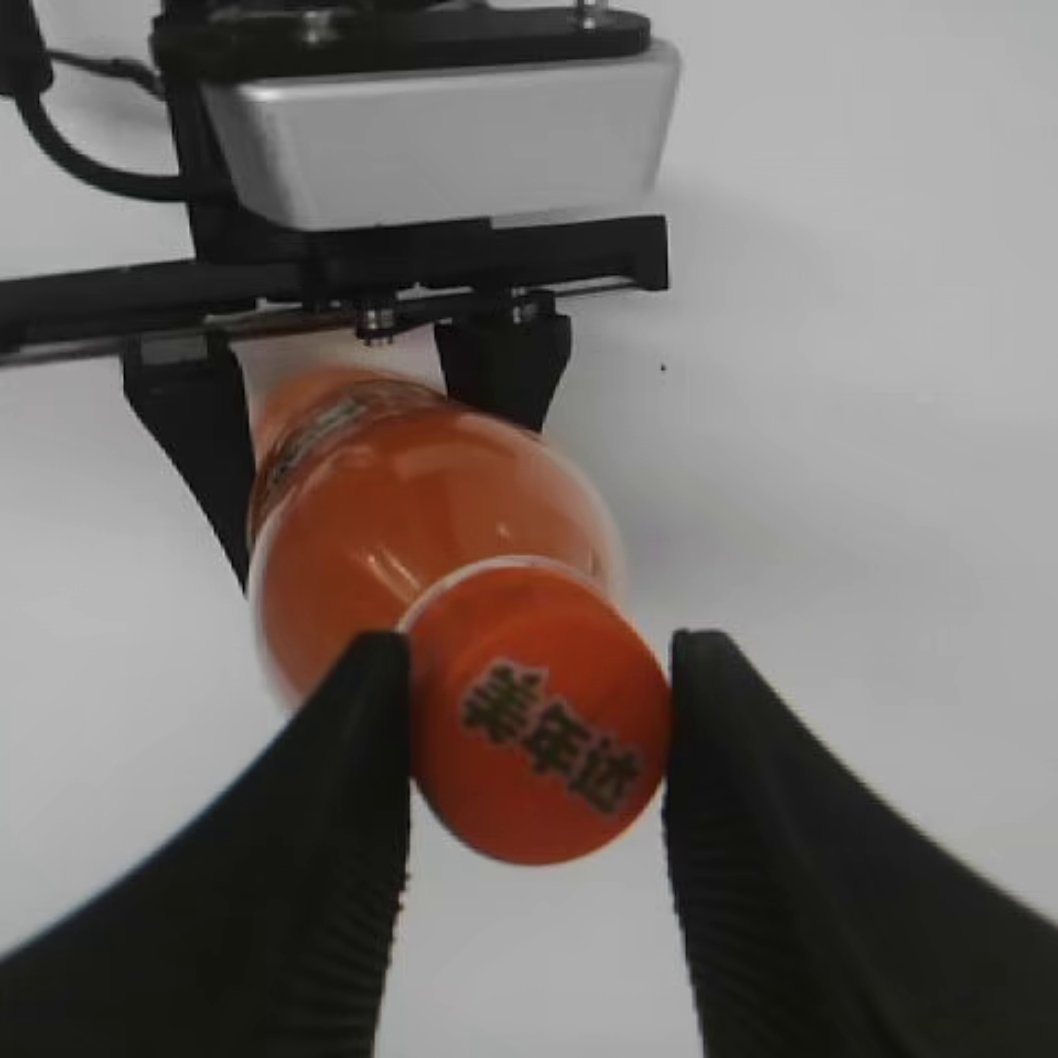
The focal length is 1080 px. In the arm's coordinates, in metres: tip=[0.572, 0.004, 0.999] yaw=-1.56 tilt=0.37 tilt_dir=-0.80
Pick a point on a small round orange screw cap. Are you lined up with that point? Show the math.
Small round orange screw cap: pixel (543, 739)
Going straight down, the gripper lands at: (544, 714)
Gap right in the picture ≈ -0.002 m
Gap up in the picture ≈ 0.000 m
Picture right, in the arm's axes = (cos(yaw), sin(yaw)) = (cos(-1.56), sin(-1.56)) = (0.011, -1.000)
Picture up, in the arm's axes = (-sin(yaw), cos(yaw)) = (1.000, 0.011)
Move = gap right × picture right + gap up × picture up = -0.002 × (0.011, -1.000) + 0.000 × (1.000, 0.011) = (0.000, 0.002) m
Goal = tip + move = (0.572, 0.004) + (0.000, 0.002) = (0.572, 0.006) m
Distance to move = √(0.000² + 0.002²) = 0.002 m
Lined up (within 0.02 m)? 0.002 < 0.02, so yes
